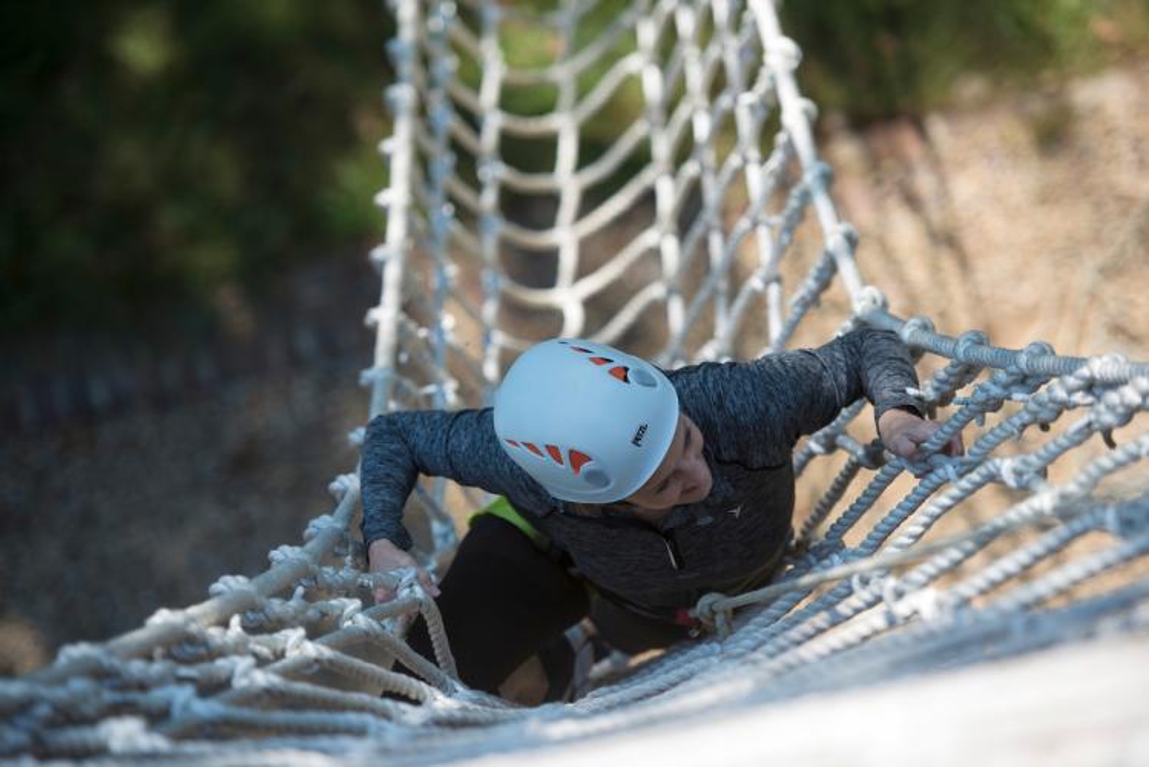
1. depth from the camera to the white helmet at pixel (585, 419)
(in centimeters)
The white helmet at pixel (585, 419) sits about 277.0 cm away.
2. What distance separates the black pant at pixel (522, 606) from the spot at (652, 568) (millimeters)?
About 301 mm apart.
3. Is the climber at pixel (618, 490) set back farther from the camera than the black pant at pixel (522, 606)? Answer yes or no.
no
